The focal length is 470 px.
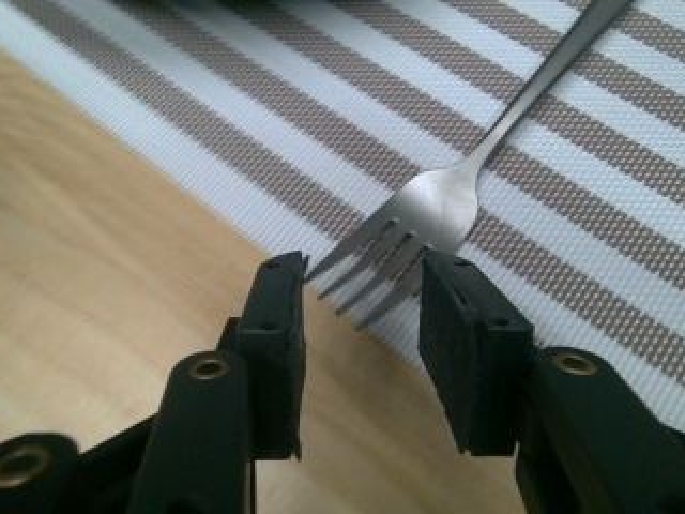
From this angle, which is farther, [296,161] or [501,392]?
[296,161]

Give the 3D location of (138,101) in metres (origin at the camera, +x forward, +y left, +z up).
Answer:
(0.150, 0.067, 0.051)

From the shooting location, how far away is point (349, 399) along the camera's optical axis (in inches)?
4.75

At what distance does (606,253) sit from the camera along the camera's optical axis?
0.131 meters

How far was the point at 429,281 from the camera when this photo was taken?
0.091 metres

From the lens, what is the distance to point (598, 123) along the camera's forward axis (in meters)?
0.144

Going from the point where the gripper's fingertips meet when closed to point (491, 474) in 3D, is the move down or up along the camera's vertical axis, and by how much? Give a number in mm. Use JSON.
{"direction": "down", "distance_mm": 47}

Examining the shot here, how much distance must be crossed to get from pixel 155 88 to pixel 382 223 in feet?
0.289

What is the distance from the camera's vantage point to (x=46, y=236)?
13.6cm

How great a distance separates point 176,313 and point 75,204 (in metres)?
0.049

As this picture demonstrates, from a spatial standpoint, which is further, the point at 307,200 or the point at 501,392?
the point at 307,200

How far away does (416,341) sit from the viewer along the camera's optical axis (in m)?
0.125

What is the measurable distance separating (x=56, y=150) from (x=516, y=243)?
144 millimetres

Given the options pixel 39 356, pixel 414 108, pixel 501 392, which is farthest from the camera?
pixel 414 108

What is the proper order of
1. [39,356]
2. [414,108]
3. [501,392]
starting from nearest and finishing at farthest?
[501,392]
[39,356]
[414,108]

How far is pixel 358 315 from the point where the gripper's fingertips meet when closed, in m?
0.017

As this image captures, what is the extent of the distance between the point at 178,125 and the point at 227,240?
0.044 metres

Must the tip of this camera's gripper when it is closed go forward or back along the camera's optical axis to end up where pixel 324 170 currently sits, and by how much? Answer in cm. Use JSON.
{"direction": "forward", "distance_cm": 2.8}

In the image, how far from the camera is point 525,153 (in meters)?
0.141

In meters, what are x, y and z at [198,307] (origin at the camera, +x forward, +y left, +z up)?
(0.128, 0.040, -0.014)

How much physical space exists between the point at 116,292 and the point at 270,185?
5.4 centimetres

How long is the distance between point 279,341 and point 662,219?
0.395 feet

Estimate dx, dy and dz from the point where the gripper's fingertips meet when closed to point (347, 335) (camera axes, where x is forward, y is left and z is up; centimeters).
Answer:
(1.3, 0.3, -1.5)

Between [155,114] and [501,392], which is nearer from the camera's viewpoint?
[501,392]

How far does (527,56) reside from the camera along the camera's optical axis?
0.497ft

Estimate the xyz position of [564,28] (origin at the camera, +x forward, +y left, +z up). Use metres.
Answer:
(0.155, -0.073, 0.075)

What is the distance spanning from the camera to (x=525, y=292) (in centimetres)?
12.8
